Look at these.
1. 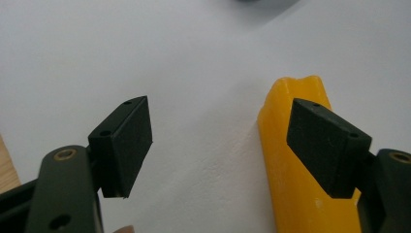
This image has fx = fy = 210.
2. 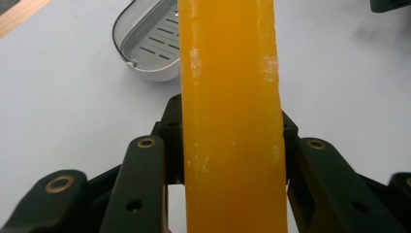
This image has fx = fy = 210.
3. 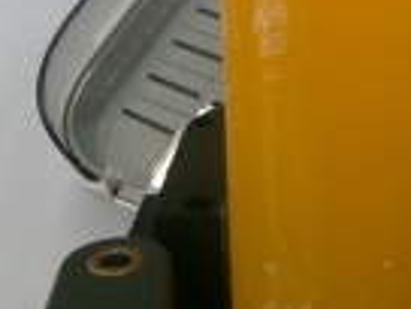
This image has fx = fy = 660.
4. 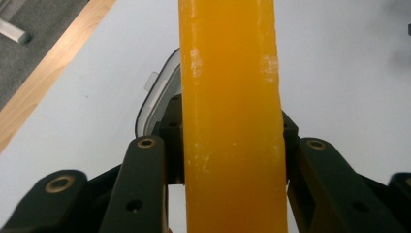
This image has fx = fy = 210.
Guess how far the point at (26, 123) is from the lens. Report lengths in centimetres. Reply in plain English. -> It's roughly 27.0 cm from the lens.
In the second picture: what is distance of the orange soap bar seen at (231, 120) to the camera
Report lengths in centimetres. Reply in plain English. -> Its depth is about 7.3 cm.
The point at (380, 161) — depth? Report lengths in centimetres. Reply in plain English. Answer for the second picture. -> That's 22.9 cm.
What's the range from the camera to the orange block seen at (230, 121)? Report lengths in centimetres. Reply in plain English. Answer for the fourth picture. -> Somewhere near 7.3 cm.
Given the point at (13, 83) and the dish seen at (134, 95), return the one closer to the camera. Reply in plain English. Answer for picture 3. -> The closer one is the dish seen at (134, 95).
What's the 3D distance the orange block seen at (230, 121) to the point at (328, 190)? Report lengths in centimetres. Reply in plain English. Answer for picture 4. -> Approximately 3.5 cm.
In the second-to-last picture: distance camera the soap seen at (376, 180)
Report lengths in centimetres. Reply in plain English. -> Somewhere near 7.1 cm.
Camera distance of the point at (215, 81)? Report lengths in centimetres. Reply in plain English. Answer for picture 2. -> Somewhere near 7.4 cm.
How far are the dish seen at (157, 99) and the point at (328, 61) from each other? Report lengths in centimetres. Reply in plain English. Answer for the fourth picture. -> The distance is about 21.5 cm.
